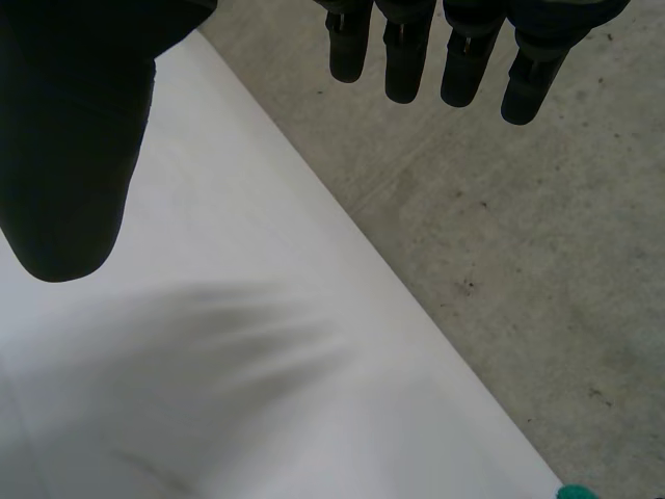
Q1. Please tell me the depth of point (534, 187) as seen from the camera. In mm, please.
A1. That's 559 millimetres.

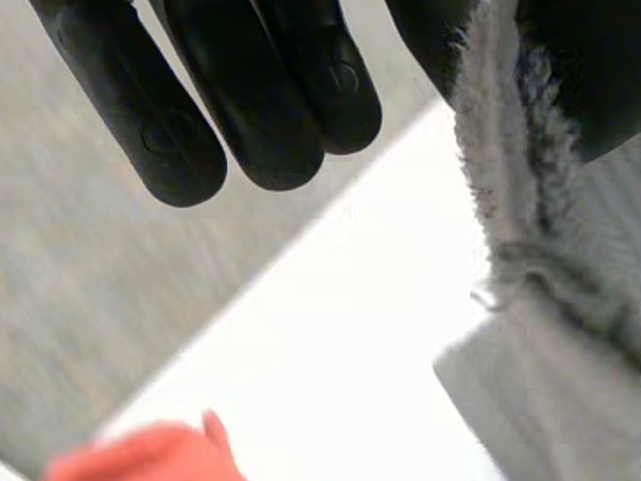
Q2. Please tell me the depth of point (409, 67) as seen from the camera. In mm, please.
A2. That's 681 millimetres.

